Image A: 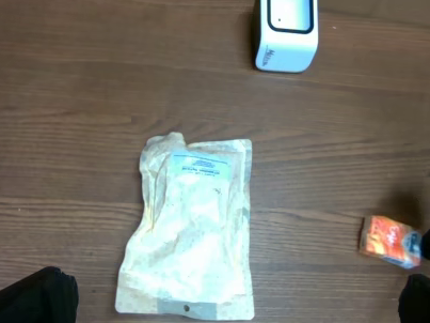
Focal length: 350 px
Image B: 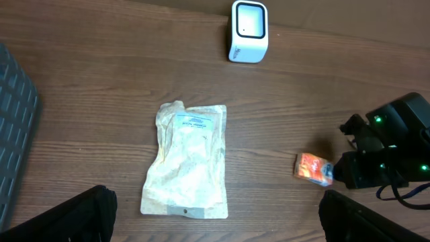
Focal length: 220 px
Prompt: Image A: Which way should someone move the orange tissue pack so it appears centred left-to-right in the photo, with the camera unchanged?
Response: left

